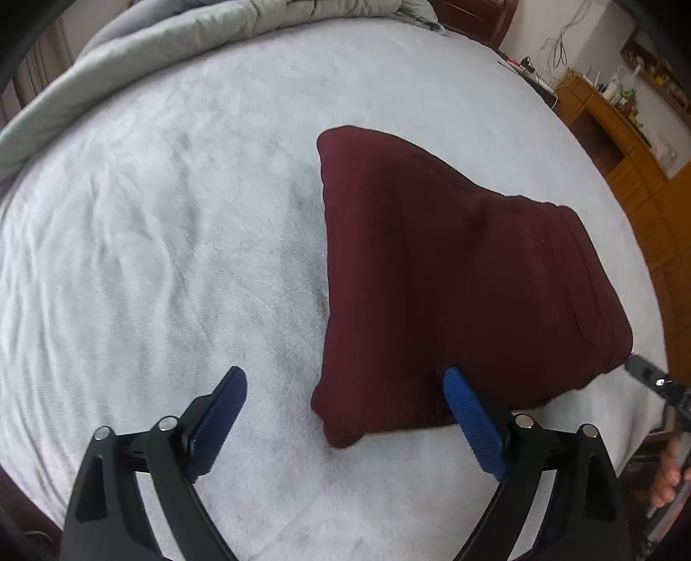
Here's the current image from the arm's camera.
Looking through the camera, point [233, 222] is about 19.2 centimetres away.
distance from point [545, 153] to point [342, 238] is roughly 51.3 centimetres
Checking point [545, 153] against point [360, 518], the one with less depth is point [360, 518].
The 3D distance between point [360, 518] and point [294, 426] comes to 7.6 centimetres.
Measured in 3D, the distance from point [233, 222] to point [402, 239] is 13.4 centimetres.
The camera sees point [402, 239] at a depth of 13.3 centimetres.
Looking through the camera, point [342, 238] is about 13.4 centimetres away.
